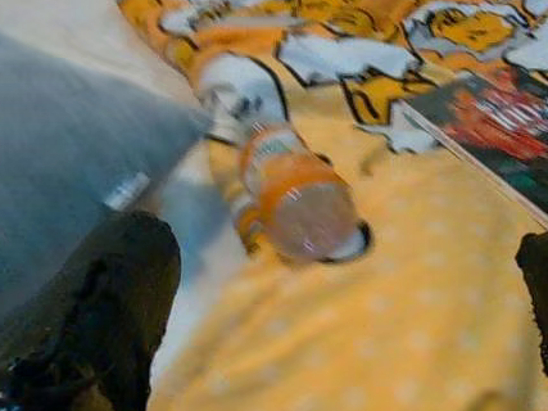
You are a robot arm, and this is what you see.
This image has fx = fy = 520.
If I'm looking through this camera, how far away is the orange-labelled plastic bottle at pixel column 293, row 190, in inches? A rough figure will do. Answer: About 12 in
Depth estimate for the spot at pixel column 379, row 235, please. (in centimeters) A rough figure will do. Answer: About 32 cm
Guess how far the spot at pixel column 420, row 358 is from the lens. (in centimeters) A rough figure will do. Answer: About 26 cm
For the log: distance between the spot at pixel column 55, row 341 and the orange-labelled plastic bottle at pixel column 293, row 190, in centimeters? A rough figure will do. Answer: About 24 cm
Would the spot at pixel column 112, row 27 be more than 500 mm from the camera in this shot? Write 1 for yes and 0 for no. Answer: 1
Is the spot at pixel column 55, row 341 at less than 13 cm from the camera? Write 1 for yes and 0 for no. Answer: 1
